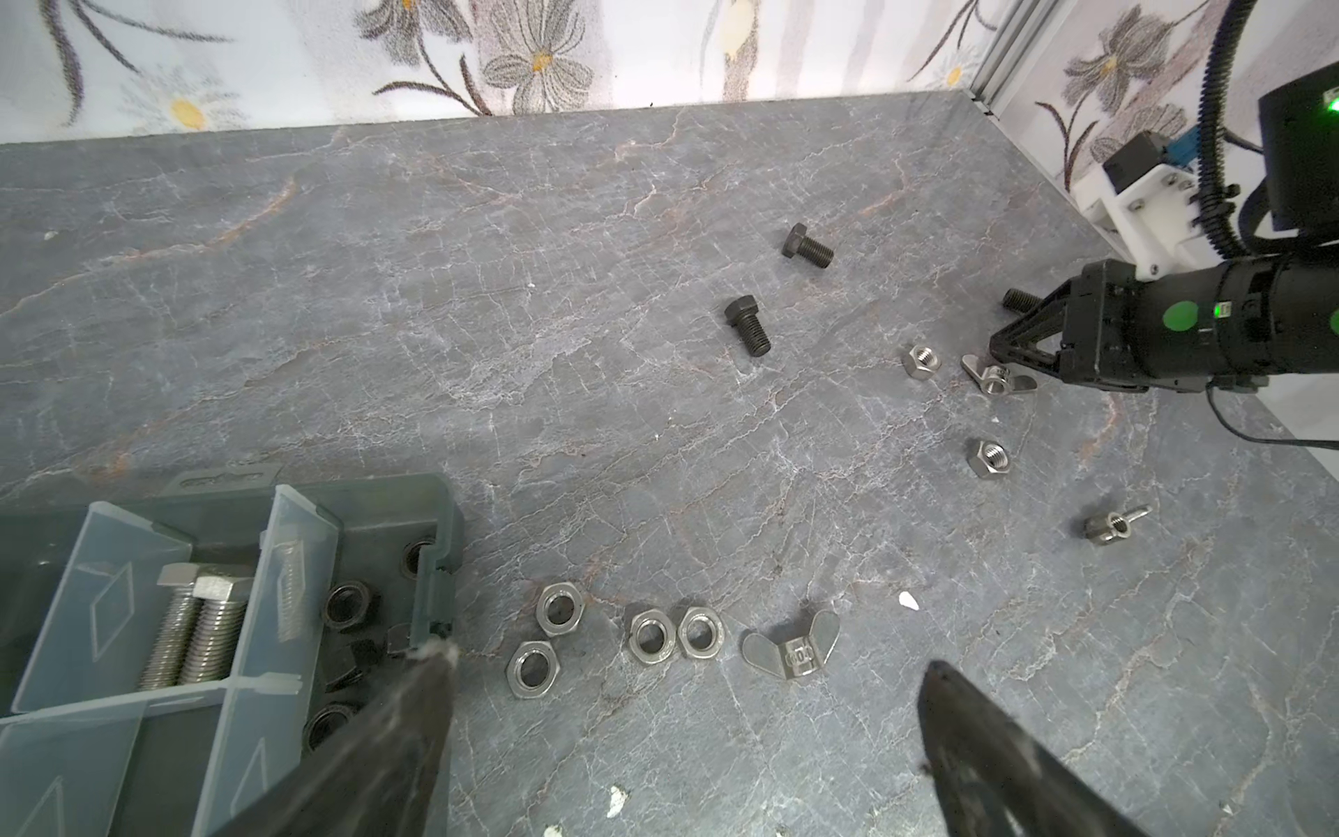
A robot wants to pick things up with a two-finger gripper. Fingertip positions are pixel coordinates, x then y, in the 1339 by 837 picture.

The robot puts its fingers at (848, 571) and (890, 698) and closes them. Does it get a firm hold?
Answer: No

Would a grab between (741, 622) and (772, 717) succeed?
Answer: No

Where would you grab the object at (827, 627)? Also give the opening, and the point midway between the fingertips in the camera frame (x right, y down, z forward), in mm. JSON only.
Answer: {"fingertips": [[780, 617], [807, 699]], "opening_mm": 39, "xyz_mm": [59, 124, 255]}

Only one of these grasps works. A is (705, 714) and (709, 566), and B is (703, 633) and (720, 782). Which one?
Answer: A

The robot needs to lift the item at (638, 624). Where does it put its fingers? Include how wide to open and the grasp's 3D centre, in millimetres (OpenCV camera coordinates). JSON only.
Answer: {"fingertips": [[671, 589], [678, 686]], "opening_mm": 45, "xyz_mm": [-6, 112, 251]}

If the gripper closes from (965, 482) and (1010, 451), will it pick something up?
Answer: Yes

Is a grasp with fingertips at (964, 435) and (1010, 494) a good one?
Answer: Yes

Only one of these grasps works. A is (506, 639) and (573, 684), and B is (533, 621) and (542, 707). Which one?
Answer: A

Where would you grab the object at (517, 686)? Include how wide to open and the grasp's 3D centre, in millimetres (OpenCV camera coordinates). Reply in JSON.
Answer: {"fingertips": [[501, 659], [573, 668]], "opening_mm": 36, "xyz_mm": [-74, 118, 235]}

